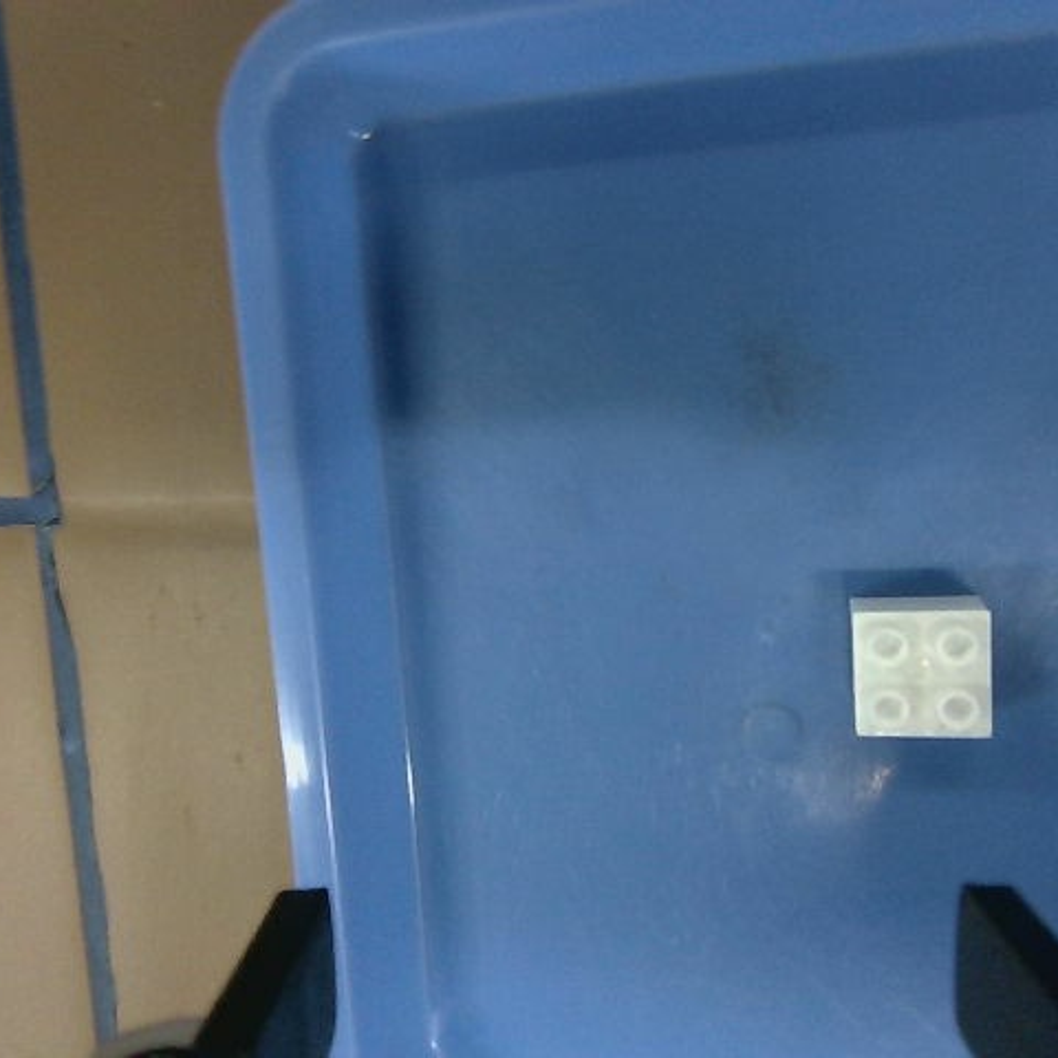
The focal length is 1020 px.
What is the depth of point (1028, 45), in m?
0.238
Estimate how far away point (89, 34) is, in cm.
29.7
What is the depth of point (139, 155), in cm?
30.0
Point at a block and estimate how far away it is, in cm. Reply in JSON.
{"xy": [920, 649], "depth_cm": 24.9}
